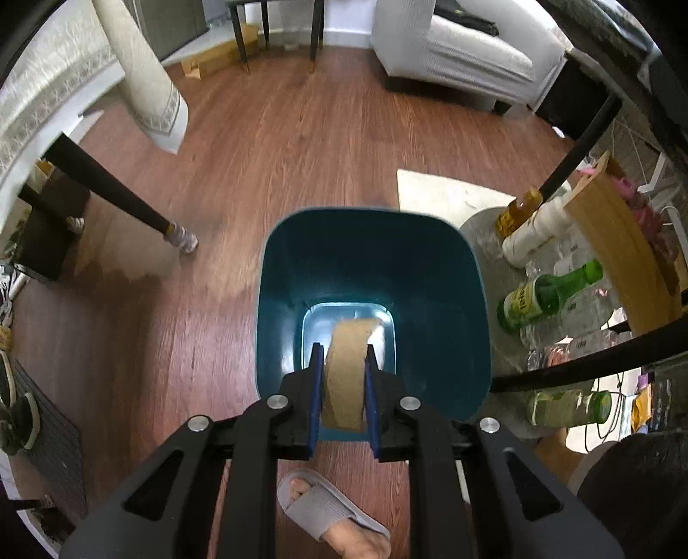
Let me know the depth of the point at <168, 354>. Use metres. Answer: 0.461 metres
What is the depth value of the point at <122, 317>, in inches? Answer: 18.7 inches
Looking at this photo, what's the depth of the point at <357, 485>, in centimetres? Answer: 40.3 centimetres
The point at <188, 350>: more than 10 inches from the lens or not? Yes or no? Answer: yes
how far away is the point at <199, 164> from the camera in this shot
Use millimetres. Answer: 643 millimetres
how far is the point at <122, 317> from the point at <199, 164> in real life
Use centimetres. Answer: 48.1 centimetres
